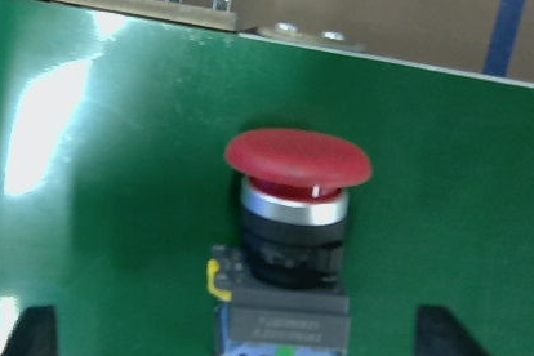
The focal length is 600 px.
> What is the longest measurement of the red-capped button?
about 4.3 cm
